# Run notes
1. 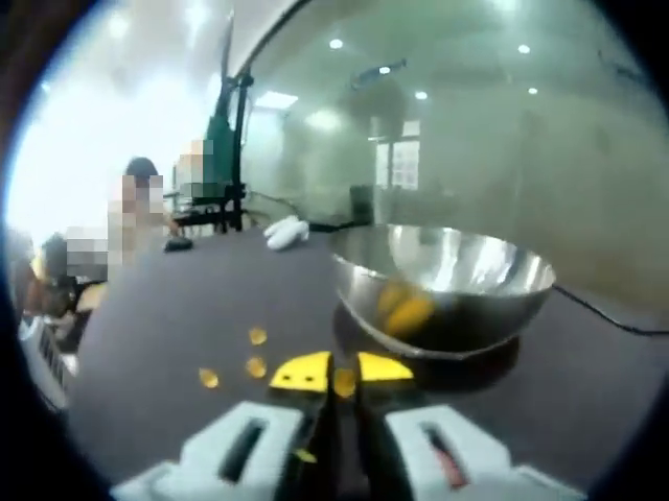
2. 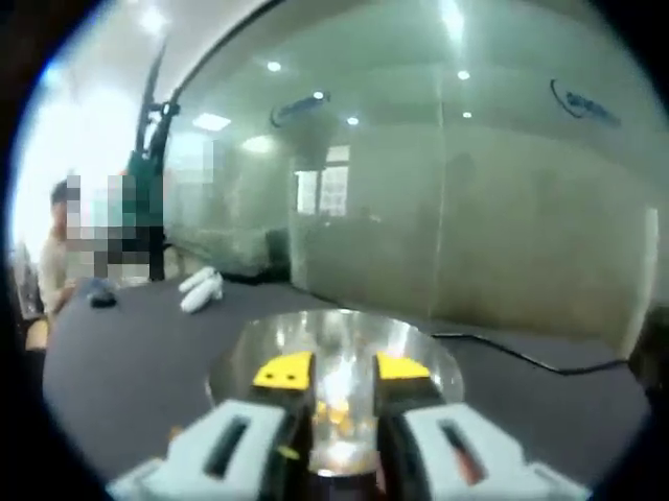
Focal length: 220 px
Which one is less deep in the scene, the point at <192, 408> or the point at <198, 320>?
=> The point at <192, 408>, it seems.
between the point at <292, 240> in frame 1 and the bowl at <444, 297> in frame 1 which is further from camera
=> The point at <292, 240> in frame 1 is the farther one.
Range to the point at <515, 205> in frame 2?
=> The depth is 0.322 m.
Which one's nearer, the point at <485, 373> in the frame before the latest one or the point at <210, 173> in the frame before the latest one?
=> The point at <485, 373> in the frame before the latest one is in front.
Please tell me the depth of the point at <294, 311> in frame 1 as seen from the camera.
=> It's about 0.241 m away.
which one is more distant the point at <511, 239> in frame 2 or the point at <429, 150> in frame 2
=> I'd go with the point at <429, 150> in frame 2.
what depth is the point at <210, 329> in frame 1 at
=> 0.192 m.
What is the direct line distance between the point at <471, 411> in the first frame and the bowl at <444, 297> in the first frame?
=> My estimate is 0.098 m.
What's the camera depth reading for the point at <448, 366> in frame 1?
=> Looks like 0.151 m.
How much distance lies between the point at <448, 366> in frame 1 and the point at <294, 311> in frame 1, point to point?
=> About 0.173 m, straight-line.
